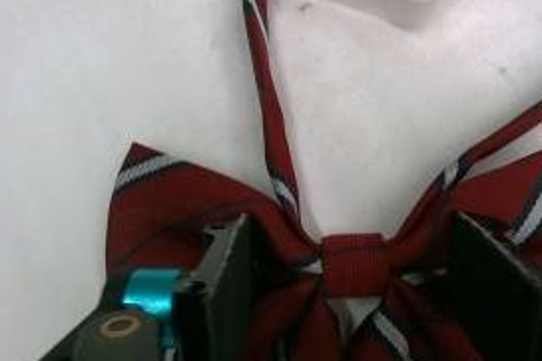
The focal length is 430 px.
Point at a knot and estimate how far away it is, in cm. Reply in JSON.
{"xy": [355, 254], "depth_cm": 9.2}
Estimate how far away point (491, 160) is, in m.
0.12
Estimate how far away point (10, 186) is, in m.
0.13
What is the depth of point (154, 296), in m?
0.07
